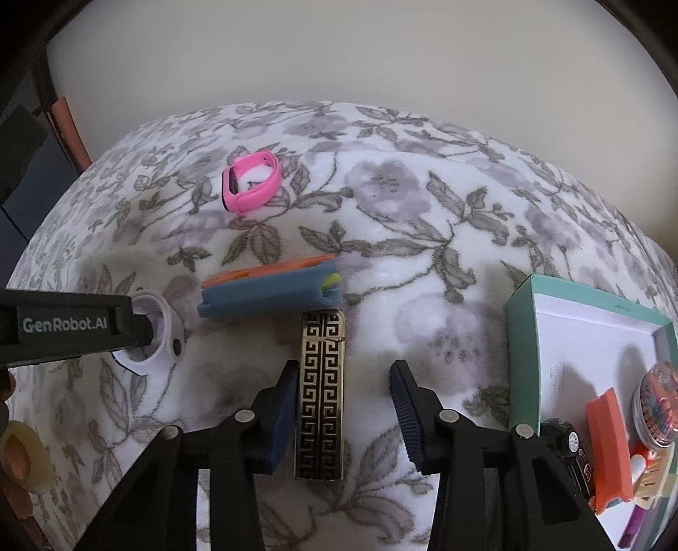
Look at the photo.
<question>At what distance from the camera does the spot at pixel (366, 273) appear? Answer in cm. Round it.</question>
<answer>15</answer>
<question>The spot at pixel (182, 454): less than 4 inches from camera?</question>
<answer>yes</answer>
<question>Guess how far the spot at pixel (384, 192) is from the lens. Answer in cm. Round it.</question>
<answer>19</answer>
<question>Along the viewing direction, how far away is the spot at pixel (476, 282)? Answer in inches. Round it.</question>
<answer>6</answer>
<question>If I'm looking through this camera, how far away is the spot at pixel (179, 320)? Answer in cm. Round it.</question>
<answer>13</answer>
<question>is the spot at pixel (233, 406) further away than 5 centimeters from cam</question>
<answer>yes</answer>
